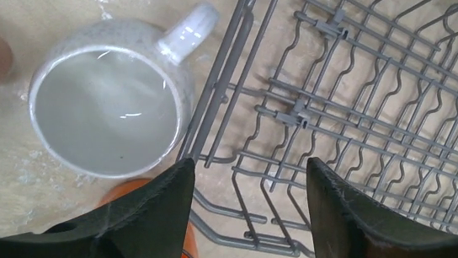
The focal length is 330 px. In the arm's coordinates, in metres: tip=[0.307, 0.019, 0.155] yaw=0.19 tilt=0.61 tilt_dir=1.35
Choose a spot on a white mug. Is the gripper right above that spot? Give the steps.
White mug: pixel (111, 95)
Where the gripper would land: (212, 93)
Error right in the picture ≈ -0.079 m
Error up in the picture ≈ 0.003 m
Picture right, in the arm's axes = (cos(yaw), sin(yaw)) = (cos(0.19), sin(0.19)) = (0.982, 0.189)
Picture up, in the arm's axes = (-sin(yaw), cos(yaw)) = (-0.189, 0.982)
Move = error right × picture right + error up × picture up = -0.079 × (0.982, 0.189) + 0.003 × (-0.189, 0.982) = (-0.078, -0.012) m
Target = tip + move = (0.307, 0.019) + (-0.078, -0.012) = (0.229, 0.007) m
Distance to move = √((-0.078)² + (-0.012)²) = 0.079 m
Lined up (within 0.02 m)? 0.079 ≥ 0.02, so no
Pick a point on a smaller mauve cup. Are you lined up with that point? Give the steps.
Smaller mauve cup: pixel (3, 51)
Where the gripper would land: (212, 93)
Error right in the picture ≈ -0.138 m
Error up in the picture ≈ 0.040 m
Picture right, in the arm's axes = (cos(yaw), sin(yaw)) = (cos(0.19), sin(0.19)) = (0.982, 0.189)
Picture up, in the arm's axes = (-sin(yaw), cos(yaw)) = (-0.189, 0.982)
Move = error right × picture right + error up × picture up = -0.138 × (0.982, 0.189) + 0.040 × (-0.189, 0.982) = (-0.143, 0.013) m
Target = tip + move = (0.307, 0.019) + (-0.143, 0.013) = (0.164, 0.032) m
Distance to move = √((-0.143)² + 0.013²) = 0.144 m
Lined up (within 0.02 m)? 0.144 ≥ 0.02, so no
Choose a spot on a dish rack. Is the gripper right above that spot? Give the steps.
Dish rack: pixel (409, 95)
Where the gripper would land: (212, 93)
Error right in the picture ≈ 0.198 m
Error up in the picture ≈ -0.013 m
Picture right, in the arm's axes = (cos(yaw), sin(yaw)) = (cos(0.19), sin(0.19)) = (0.982, 0.189)
Picture up, in the arm's axes = (-sin(yaw), cos(yaw)) = (-0.189, 0.982)
Move = error right × picture right + error up × picture up = 0.198 × (0.982, 0.189) + (-0.013) × (-0.189, 0.982) = (0.197, 0.025) m
Target = tip + move = (0.307, 0.019) + (0.197, 0.025) = (0.504, 0.044) m
Distance to move = √(0.197² + 0.025²) = 0.199 m
Lined up (within 0.02 m)? 0.199 ≥ 0.02, so no
